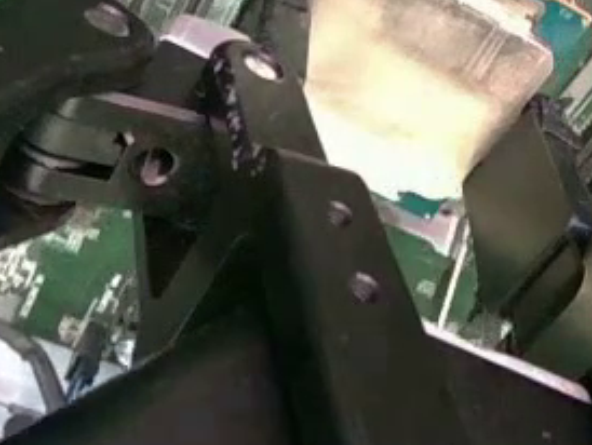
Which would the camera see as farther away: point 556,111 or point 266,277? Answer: Point 556,111.
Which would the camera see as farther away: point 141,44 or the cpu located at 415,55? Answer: The cpu located at 415,55.
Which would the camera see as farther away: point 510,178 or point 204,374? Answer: Point 510,178.
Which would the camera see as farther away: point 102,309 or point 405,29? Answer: Point 102,309.
